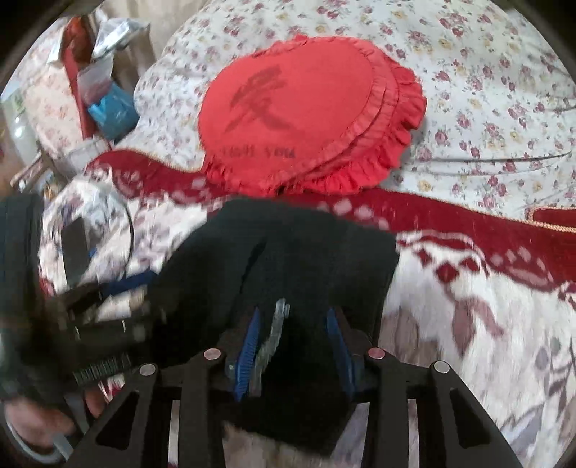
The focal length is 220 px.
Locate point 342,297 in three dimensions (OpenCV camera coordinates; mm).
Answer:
(33, 26, 136)

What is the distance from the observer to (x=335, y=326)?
99 millimetres

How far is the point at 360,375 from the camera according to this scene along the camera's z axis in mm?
68

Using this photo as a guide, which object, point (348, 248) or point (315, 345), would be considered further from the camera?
point (348, 248)

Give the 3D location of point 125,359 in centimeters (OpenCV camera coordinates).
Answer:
(-7.9, 5.1, 7.7)

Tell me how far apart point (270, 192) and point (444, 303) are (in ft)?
0.866

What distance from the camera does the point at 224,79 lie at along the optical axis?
314 mm

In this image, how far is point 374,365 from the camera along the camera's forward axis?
6.8 centimetres

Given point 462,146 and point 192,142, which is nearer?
point 462,146

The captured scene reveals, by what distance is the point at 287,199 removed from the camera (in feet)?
0.979

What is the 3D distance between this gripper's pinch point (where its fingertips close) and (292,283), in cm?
2.6

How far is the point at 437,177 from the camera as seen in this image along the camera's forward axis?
0.309 meters

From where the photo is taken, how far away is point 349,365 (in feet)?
0.236

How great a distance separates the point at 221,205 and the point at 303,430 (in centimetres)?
29.5

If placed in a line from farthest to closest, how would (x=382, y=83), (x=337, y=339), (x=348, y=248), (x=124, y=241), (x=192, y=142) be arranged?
(x=192, y=142) > (x=124, y=241) > (x=382, y=83) > (x=348, y=248) > (x=337, y=339)

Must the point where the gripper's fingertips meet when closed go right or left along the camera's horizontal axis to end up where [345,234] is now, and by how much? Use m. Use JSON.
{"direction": "right", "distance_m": 0.040}

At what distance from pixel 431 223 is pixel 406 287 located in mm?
107

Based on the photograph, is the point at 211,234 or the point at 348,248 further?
the point at 211,234

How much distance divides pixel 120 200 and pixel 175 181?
15.7 cm

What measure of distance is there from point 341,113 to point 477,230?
0.238 meters

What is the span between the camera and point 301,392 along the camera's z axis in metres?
0.115

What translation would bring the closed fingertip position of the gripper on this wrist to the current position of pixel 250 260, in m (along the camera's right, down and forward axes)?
(-0.030, -0.033, 0.032)

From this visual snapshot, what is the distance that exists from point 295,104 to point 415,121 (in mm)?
180

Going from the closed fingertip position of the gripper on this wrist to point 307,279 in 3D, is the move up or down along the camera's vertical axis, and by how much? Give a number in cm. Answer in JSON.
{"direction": "up", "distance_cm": 2.1}

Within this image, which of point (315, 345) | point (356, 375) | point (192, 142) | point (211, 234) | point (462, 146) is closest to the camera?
point (356, 375)

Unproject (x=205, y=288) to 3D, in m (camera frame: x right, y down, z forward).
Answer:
(-0.063, 0.025, 0.157)

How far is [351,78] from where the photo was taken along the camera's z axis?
0.230 meters
